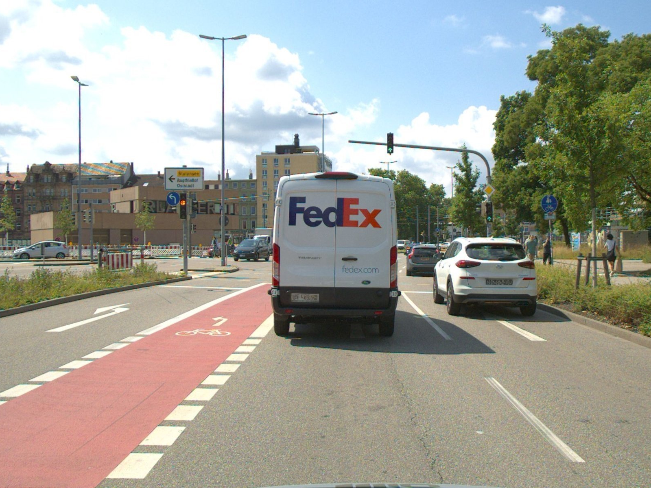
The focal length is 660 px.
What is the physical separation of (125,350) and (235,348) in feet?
4.87

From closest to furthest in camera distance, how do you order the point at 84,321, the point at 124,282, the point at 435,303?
the point at 84,321
the point at 435,303
the point at 124,282

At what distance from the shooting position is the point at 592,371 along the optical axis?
785 centimetres

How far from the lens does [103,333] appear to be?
35.2 ft

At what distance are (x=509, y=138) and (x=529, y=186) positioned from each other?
16.3 ft

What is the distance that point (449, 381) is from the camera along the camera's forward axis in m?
7.32

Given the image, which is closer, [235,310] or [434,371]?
[434,371]

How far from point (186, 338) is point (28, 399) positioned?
4061 millimetres

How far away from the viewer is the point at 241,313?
14.0m

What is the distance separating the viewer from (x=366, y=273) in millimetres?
9759

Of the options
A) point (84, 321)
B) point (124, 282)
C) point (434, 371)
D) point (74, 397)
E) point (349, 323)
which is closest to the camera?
point (74, 397)

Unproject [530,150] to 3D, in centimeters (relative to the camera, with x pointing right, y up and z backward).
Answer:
(1832, 797, -5802)

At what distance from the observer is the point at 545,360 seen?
8.71 meters

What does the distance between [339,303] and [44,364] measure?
4.02 m

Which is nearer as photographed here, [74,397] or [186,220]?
[74,397]

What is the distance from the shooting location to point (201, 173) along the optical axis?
95.7ft

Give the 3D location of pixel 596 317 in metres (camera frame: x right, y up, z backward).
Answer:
(5.27, -1.37, -12.60)

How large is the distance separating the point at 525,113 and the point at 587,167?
47.4m

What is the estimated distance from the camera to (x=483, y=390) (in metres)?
6.97

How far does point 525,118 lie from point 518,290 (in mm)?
50608

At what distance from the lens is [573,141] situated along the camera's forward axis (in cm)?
1529

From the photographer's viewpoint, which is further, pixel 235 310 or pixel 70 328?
pixel 235 310

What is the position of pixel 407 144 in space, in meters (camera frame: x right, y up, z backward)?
(3.51, 4.04, -28.00)
